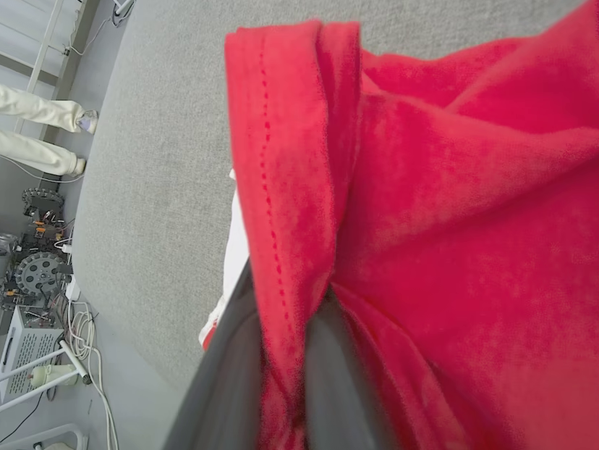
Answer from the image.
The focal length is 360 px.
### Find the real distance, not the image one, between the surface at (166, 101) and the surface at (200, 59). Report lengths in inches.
2.2 in

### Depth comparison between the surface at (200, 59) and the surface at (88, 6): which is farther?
the surface at (88, 6)

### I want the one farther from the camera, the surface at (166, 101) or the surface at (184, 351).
the surface at (166, 101)

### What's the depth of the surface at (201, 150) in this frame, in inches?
9.6 in

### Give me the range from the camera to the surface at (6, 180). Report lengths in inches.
65.5 in

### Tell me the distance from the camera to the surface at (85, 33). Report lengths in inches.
87.9 in

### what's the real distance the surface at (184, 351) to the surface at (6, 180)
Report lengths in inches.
79.9 in

